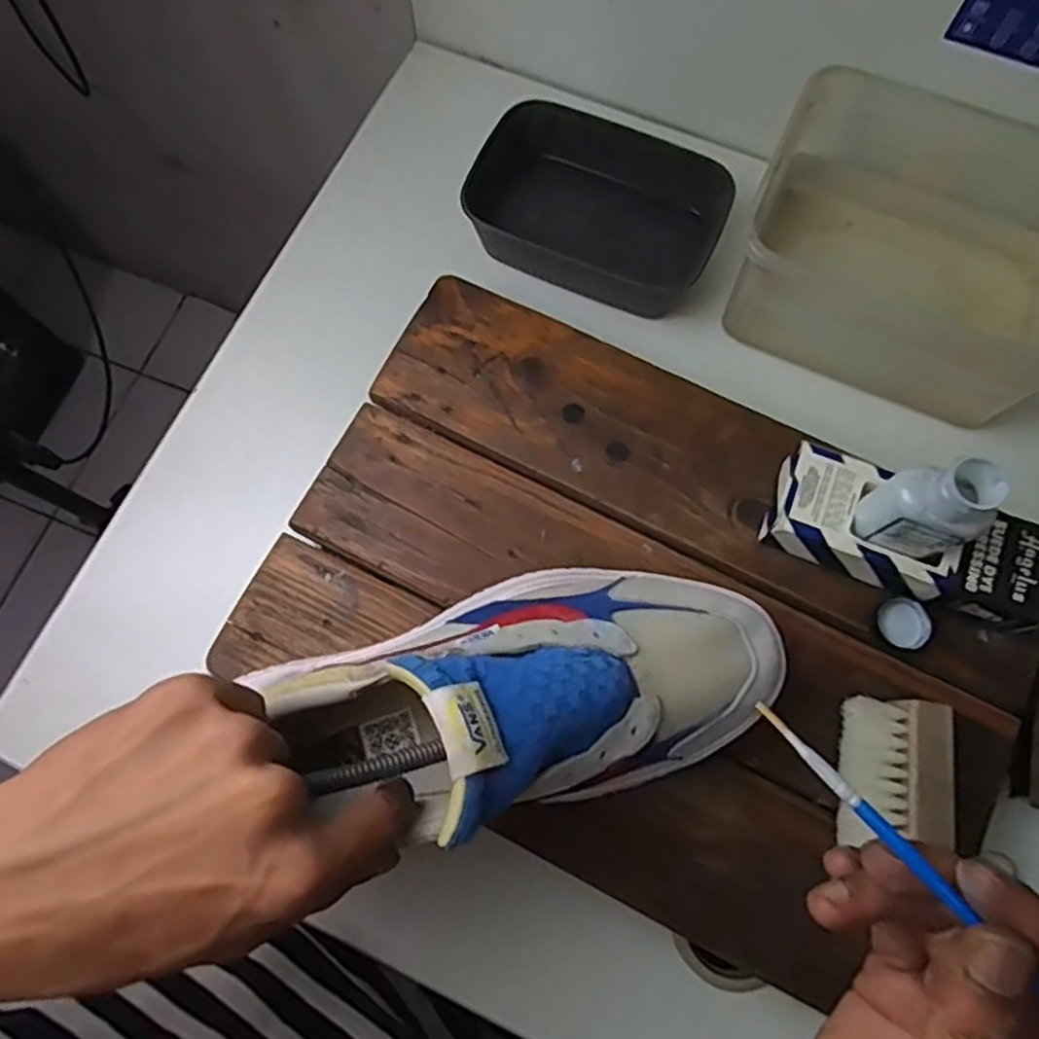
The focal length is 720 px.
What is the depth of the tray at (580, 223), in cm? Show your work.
Edges: (475, 158), (713, 251)
Real size ≈ 17.9 cm
Apparent size = √((713 − 475)² + (251 − 158)²) = 256 px
Distance from the camera = focal length × real size / apparent size = 720 × 17.9 / 256 = 50.3 cm
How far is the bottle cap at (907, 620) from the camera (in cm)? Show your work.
Edges: (875, 624), (932, 624)
Real size ≈ 3.2 cm
Apparent size = 932 − 875 = 57 px
Distance from the camera = focal length × real size / apparent size = 720 × 3.2 / 57 = 40.4 cm
